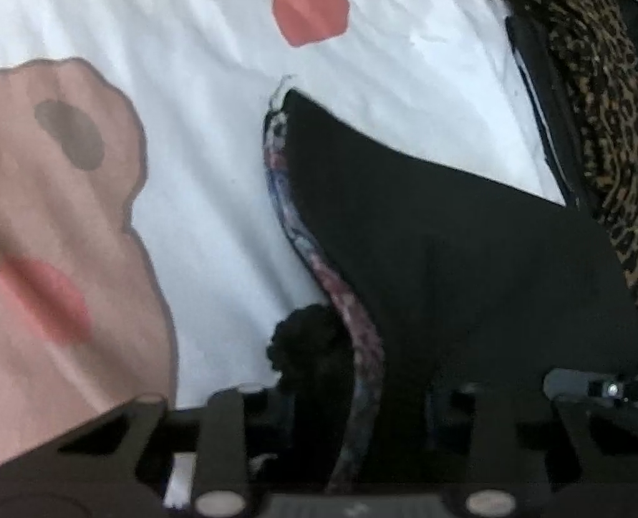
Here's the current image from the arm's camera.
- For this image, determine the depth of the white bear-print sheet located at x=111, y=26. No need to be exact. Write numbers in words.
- one hundred seventy-five millimetres
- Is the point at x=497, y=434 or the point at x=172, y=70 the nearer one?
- the point at x=497, y=434
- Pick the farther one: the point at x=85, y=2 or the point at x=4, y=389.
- the point at x=85, y=2
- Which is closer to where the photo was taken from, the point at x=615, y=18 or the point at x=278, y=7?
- the point at x=278, y=7
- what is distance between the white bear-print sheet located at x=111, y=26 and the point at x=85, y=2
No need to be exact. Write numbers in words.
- twenty millimetres
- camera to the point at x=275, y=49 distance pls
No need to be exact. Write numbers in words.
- two hundred twenty millimetres
